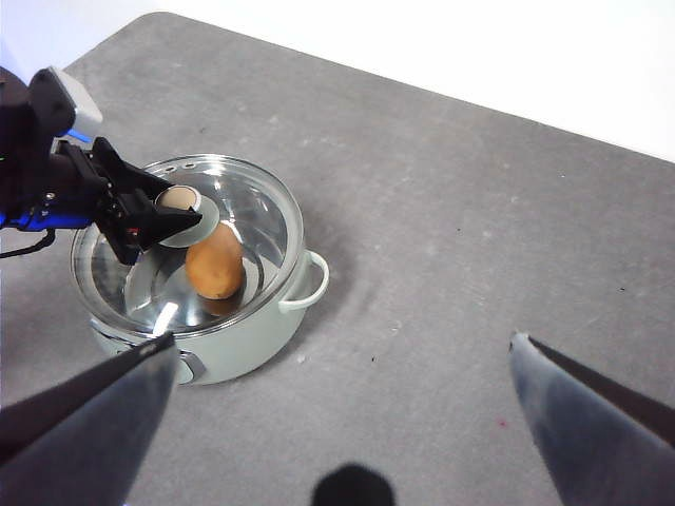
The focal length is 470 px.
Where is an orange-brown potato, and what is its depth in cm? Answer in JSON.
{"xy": [215, 264], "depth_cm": 52.4}
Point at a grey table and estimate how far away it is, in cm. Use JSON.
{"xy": [475, 233], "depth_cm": 68.2}
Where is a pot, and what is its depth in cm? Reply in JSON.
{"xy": [237, 348], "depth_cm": 48.0}
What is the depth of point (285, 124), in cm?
81.5
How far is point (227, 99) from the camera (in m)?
0.855
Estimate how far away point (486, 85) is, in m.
0.826
